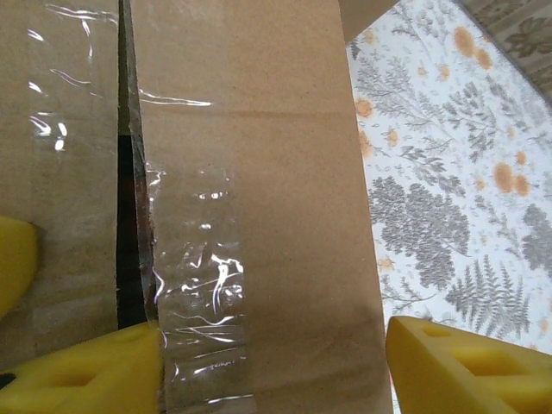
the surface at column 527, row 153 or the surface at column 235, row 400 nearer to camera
surface at column 235, row 400

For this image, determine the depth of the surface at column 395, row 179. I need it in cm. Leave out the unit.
34.4

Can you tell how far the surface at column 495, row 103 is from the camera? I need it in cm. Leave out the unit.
44.5

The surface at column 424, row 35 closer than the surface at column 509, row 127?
Yes

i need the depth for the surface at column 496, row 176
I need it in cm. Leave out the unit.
42.5

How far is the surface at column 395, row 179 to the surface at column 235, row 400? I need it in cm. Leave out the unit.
30.5

